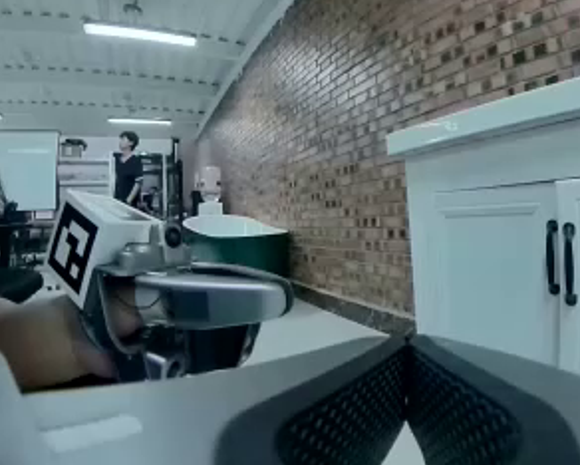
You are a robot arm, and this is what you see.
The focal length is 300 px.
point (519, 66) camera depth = 0.680 metres
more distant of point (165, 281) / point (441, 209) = point (441, 209)
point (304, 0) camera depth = 2.131 metres
